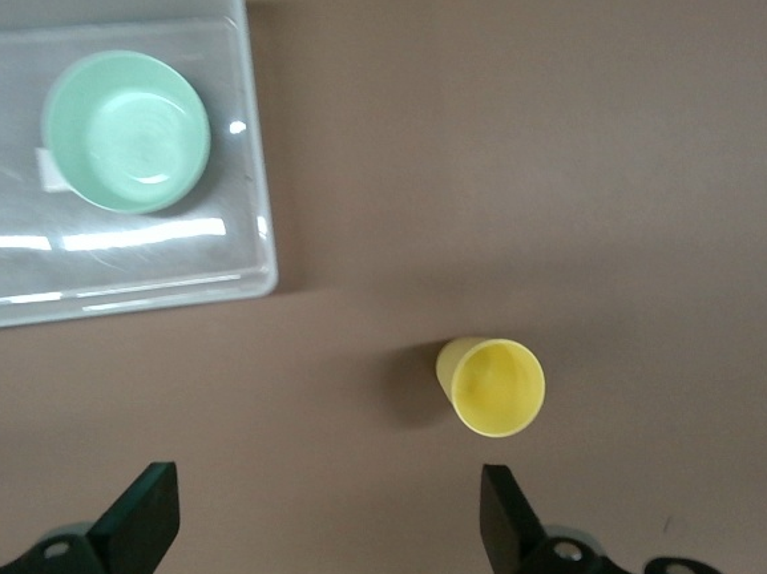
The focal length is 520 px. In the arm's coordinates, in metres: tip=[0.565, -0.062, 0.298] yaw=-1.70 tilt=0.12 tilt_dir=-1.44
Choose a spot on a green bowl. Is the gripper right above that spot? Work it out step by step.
Green bowl: pixel (125, 128)
Spot straight below the gripper: (312, 351)
Gap right in the image ~ -0.153 m
Gap up in the image ~ 0.195 m
Image right, in the arm's axes = (cos(yaw), sin(yaw)) = (cos(-1.70), sin(-1.70)) = (-0.129, -0.992)
Image up, in the arm's axes = (-sin(yaw), cos(yaw)) = (0.992, -0.129)
Move = gap right * image right + gap up * image up = -0.153 * (-0.129, -0.992) + 0.195 * (0.992, -0.129) = (0.213, 0.127) m
New position = tip + move = (0.565, -0.062) + (0.213, 0.127) = (0.778, 0.065) m
Length of the move = sqrt(0.213**2 + 0.127**2) = 0.248 m
Lined up (within 0.02 m)? 0.248 >= 0.02, so no
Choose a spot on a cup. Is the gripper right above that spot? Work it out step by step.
Cup: pixel (492, 378)
Spot straight below the gripper: (312, 351)
Gap right in the image ~ 0.164 m
Gap up in the image ~ -0.029 m
Image right, in the arm's axes = (cos(yaw), sin(yaw)) = (cos(-1.70), sin(-1.70)) = (-0.129, -0.992)
Image up, in the arm's axes = (-sin(yaw), cos(yaw)) = (0.992, -0.129)
Move = gap right * image right + gap up * image up = 0.164 * (-0.129, -0.992) + (-0.029) * (0.992, -0.129) = (-0.050, -0.159) m
New position = tip + move = (0.565, -0.062) + (-0.050, -0.159) = (0.515, -0.221) m
Length of the move = sqrt((-0.050)**2 + (-0.159)**2) = 0.167 m
Lined up (within 0.02 m)? 0.167 >= 0.02, so no
